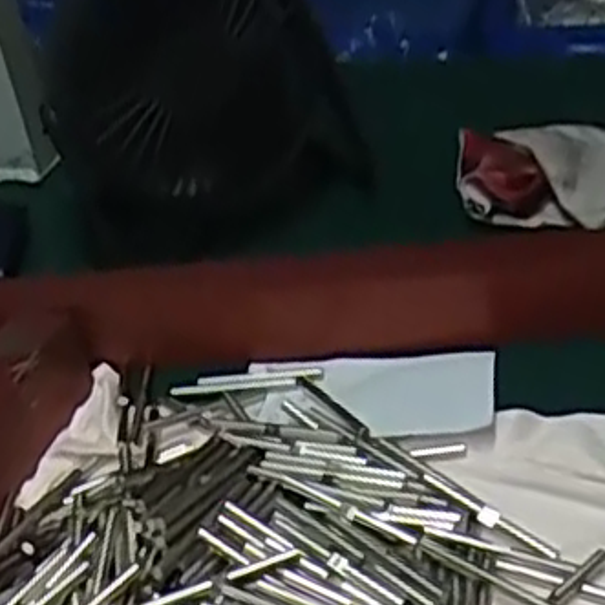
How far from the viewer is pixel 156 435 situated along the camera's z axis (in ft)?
1.416

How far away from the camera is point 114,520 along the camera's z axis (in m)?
0.380

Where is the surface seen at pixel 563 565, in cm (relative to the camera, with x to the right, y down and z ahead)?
(8.7, 8.7, 35.4)

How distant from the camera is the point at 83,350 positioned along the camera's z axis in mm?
463

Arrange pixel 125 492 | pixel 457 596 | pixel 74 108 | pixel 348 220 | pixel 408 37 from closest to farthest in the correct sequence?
pixel 457 596, pixel 125 492, pixel 74 108, pixel 348 220, pixel 408 37

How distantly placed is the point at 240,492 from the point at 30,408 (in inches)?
3.90

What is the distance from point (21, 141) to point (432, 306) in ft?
0.915

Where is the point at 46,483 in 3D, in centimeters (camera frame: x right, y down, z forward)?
(-10.0, 7.1, 42.5)

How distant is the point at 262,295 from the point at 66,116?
12.5 cm

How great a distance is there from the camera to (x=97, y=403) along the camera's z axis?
0.453m

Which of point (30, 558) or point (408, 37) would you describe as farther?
point (408, 37)

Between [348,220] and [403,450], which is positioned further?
[348,220]

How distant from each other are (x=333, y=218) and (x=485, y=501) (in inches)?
8.96

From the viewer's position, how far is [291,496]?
383 mm

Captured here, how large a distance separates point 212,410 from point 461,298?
0.367 ft

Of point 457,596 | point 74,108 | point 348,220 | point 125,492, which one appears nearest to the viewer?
point 457,596

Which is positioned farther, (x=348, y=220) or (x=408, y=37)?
(x=408, y=37)

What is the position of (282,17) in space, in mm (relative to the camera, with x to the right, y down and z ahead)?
(-10, -137, 535)

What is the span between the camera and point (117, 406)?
452 mm

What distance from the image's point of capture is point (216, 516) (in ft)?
1.211

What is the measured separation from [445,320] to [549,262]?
0.166 feet

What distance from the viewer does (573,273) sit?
433 mm

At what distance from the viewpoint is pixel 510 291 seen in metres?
0.444
